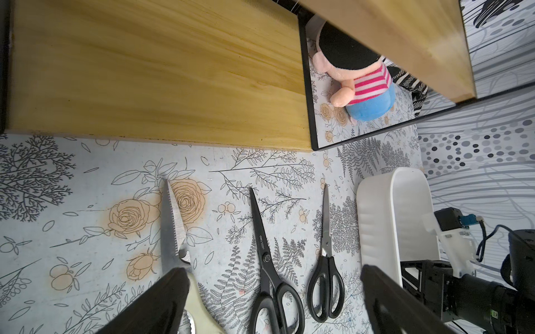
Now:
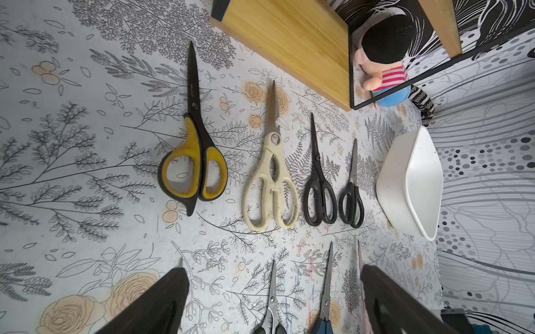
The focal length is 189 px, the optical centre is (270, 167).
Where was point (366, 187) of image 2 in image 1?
[345, 244]
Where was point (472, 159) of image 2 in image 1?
[475, 146]
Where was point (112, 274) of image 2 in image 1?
out of view
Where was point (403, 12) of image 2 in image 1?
out of view
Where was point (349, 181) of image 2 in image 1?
[321, 254]
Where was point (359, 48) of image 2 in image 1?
[318, 50]
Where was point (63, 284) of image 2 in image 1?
out of view
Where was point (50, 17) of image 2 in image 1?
out of view
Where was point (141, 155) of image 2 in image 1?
out of view
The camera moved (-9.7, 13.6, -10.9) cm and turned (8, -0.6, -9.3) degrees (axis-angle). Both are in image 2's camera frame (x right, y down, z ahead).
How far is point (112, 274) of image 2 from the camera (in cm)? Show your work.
Same point in image 1: out of view, so can't triangulate
Estimated depth ≈ 15.0 cm
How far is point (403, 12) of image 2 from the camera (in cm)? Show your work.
Same point in image 1: out of view, so can't triangulate
Estimated depth ≈ 40.1 cm
